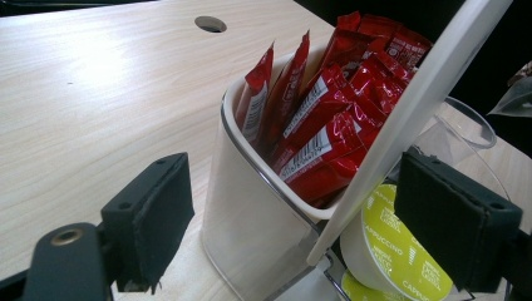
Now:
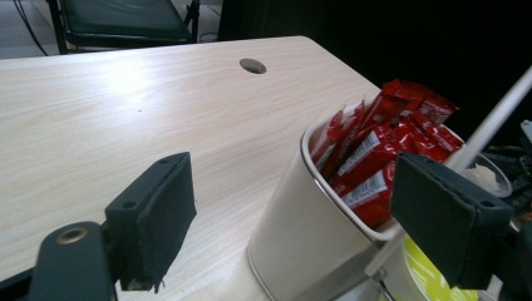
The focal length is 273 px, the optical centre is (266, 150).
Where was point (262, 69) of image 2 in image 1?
[222, 27]
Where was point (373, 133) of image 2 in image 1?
[320, 79]
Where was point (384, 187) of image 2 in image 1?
[328, 147]
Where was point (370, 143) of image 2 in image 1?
[317, 92]
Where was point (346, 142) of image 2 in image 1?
[287, 93]
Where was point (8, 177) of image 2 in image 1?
out of view
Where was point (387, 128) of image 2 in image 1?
[337, 71]
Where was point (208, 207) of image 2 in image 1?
hidden
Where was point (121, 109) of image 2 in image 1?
[46, 83]
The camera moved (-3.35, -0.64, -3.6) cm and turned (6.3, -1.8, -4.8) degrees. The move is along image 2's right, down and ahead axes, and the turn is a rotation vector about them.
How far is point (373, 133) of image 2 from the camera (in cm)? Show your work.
Match in image 1: (320, 79)
Lens distortion: small
With the camera's turn undone = (320, 79) rotated by (-6.3, 1.8, 4.8) degrees = (332, 115)
Parallax in x = 332 - 373 = -41 px
Pixels from centre = 332 - 266 = 66 px
Depth = (focal length · move right - pixels from centre · move ahead) / parallax = (273 · (-3.35) - 66 · (-3.6)) / (-41) = (-914.55 - (-237.6)) / (-41) = -676.95 / (-41) = 16.5 cm
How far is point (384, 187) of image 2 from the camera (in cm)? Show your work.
Match in image 1: (328, 147)
Lens distortion: small
With the camera's turn undone = (328, 147) rotated by (-6.3, 1.8, 4.8) degrees = (336, 183)
Parallax in x = 336 - 384 = -48 px
Pixels from centre = 336 - 266 = 70 px
Depth = (focal length · move right - pixels from centre · move ahead) / parallax = (273 · (-3.35) - 70 · (-3.6)) / (-48) = (-914.55 - (-252)) / (-48) = -662.55 / (-48) = 13.8 cm
